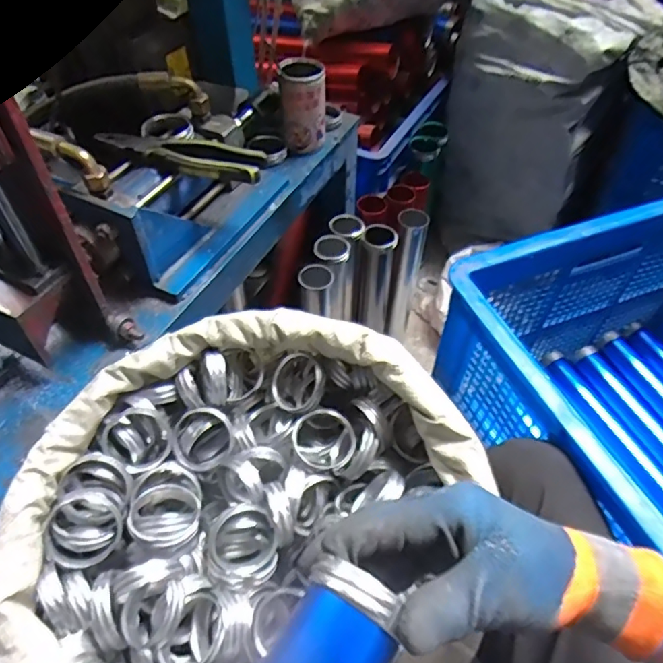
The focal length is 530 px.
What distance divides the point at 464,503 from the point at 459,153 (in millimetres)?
1070

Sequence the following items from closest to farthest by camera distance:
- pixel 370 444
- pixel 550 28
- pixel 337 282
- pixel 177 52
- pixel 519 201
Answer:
pixel 370 444 < pixel 177 52 < pixel 337 282 < pixel 550 28 < pixel 519 201

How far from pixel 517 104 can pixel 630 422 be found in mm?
661

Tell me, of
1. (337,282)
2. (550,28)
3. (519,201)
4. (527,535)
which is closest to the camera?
(527,535)

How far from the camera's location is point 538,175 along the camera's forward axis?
3.759ft

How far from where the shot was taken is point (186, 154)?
0.594 m

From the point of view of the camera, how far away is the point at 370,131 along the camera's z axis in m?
1.012

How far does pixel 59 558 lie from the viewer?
42.2 centimetres

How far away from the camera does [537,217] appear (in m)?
1.214

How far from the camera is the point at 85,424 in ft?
1.516

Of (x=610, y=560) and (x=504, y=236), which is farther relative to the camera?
(x=504, y=236)

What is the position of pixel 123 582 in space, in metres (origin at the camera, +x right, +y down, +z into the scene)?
(-0.162, 0.195, 0.416)

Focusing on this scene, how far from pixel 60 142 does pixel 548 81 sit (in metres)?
0.901

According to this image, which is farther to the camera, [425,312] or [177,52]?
[425,312]

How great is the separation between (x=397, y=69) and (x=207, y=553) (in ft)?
3.286

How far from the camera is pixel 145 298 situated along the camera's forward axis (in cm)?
59.7

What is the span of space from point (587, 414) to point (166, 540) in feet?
2.247

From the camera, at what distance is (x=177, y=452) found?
0.505 meters

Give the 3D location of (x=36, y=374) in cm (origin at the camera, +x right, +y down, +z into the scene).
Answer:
(-29.1, 4.2, 52.7)

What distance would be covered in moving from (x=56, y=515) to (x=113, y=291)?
246 mm

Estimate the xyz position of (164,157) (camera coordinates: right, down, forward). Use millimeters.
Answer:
(-186, -194, 595)

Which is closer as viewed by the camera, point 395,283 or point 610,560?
point 610,560

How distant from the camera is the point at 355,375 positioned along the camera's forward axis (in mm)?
509
